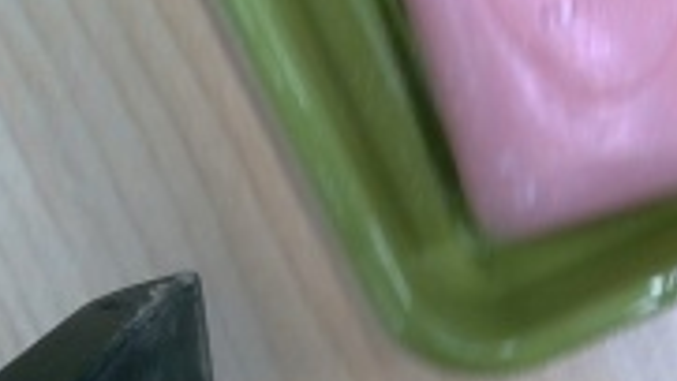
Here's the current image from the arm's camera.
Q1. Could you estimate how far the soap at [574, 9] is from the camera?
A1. About 0.121 m.

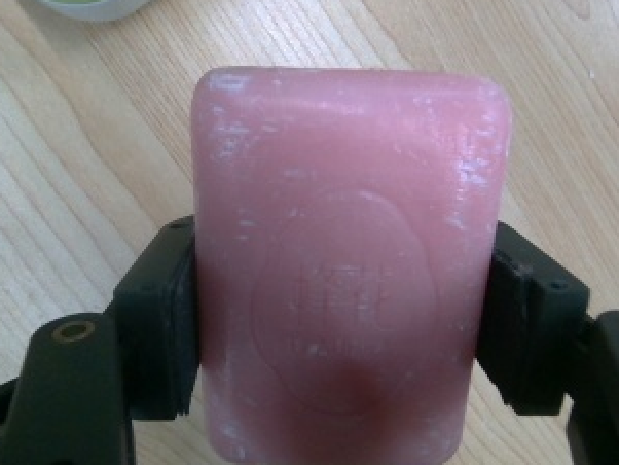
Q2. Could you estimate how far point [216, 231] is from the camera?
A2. About 0.066 m.

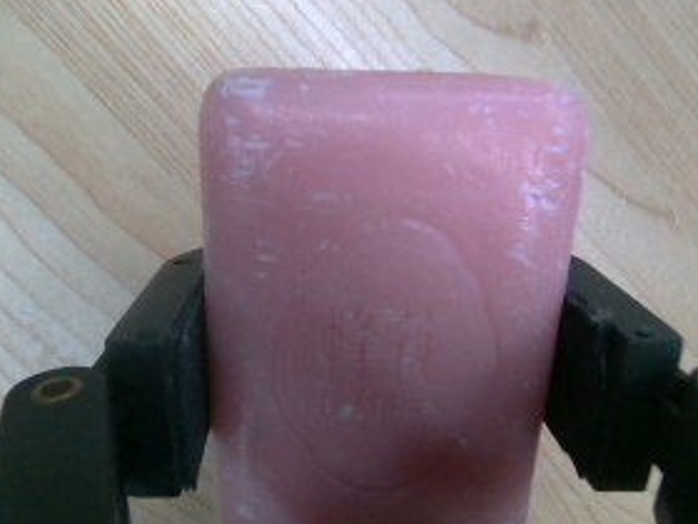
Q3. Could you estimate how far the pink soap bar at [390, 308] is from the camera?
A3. About 0.064 m.

